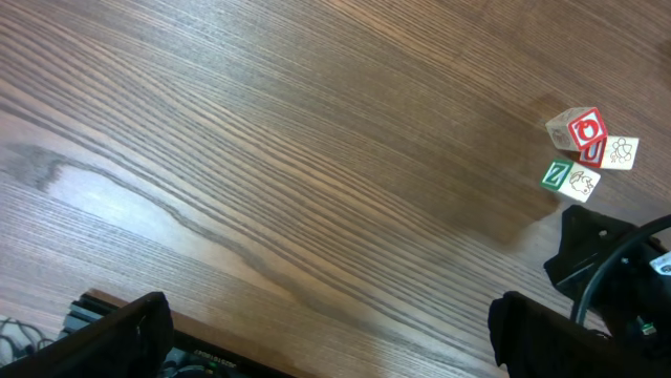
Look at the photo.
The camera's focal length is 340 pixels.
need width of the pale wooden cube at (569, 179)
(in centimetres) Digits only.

2.9

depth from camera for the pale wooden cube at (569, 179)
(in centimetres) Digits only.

30.9

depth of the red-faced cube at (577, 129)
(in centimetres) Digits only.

30.1

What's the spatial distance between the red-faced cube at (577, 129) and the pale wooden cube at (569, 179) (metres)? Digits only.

0.045

